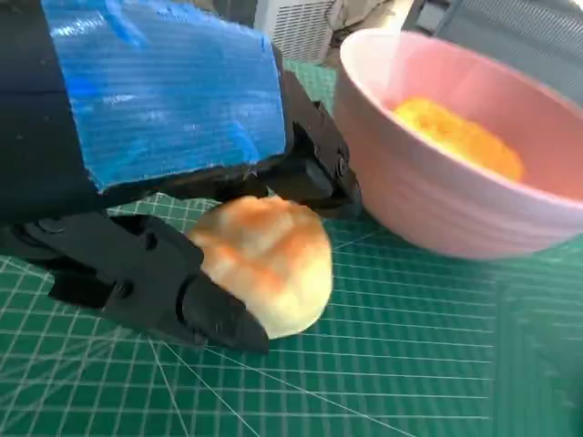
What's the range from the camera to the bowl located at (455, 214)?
17.6 cm

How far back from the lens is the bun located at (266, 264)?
14.8 cm

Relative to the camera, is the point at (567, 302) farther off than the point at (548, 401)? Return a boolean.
true

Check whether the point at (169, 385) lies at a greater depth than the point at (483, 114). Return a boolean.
false

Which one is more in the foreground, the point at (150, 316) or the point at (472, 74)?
the point at (150, 316)

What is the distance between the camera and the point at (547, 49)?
83.9 cm

